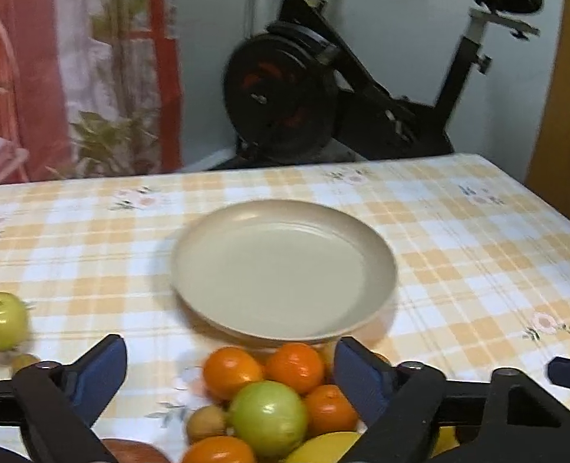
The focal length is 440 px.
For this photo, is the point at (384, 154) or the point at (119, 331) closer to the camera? The point at (119, 331).
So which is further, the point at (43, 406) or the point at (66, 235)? The point at (66, 235).
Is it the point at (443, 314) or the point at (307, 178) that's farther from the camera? The point at (307, 178).
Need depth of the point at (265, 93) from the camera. 1.484 metres.
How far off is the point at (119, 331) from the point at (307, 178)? 0.330 metres.
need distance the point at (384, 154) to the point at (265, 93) 0.459 metres.
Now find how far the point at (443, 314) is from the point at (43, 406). 0.350 metres.
